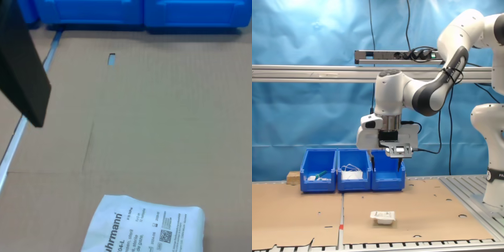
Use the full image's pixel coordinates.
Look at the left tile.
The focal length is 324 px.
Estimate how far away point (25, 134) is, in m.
0.351
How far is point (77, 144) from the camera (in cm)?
34.1
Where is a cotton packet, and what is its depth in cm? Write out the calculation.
Position in the image: (145, 227)
Edges: (90, 223), (204, 223)
Apparent size = 204 - 90 = 114 px
True size ~ 8.7 cm
Distance from the camera = focal length * true size / apparent size = 324 * 8.7 / 114 = 24.7 cm
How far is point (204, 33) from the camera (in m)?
0.484
